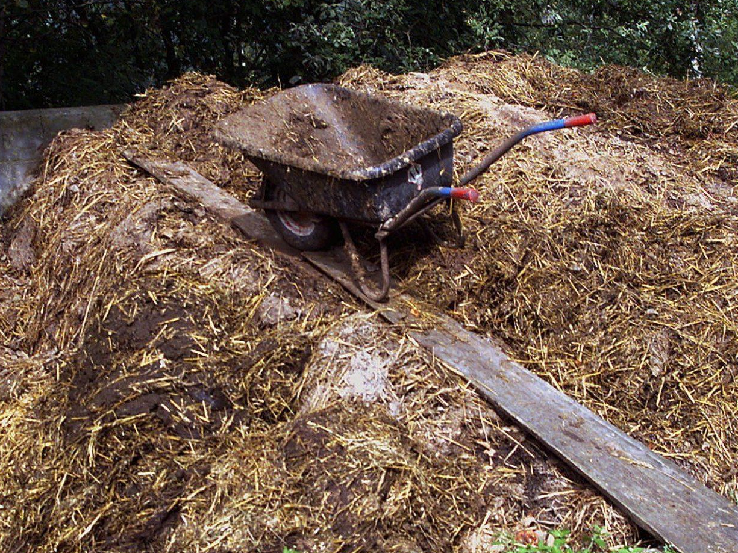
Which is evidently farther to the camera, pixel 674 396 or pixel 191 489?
pixel 674 396

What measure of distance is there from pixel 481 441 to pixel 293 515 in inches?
32.5

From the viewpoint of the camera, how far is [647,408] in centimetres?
386

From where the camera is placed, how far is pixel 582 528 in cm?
316

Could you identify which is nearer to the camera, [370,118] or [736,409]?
[736,409]

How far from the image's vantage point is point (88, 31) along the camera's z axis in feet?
23.2

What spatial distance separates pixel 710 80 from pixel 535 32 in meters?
2.63

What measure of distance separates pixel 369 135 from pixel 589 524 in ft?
8.43

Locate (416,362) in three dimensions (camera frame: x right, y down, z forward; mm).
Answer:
(197, 361, 3665)

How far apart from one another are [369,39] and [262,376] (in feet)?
14.8

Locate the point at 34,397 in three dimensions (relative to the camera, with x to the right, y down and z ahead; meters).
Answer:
(-1.53, 0.55, 3.90)

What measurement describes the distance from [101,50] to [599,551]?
19.0 ft

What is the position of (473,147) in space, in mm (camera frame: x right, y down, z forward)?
(600, -749, 5151)

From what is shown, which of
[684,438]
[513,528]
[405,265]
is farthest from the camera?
[405,265]

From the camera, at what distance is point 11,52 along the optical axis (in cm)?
698

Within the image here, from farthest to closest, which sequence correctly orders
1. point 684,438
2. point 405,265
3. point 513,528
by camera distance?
1. point 405,265
2. point 684,438
3. point 513,528

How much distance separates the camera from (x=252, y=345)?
3.79 m

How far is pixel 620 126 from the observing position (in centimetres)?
578

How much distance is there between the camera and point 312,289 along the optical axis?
414cm

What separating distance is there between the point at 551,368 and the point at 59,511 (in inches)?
85.1

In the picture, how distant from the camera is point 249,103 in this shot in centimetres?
605

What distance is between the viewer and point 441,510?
10.3ft

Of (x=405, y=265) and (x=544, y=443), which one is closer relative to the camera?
(x=544, y=443)
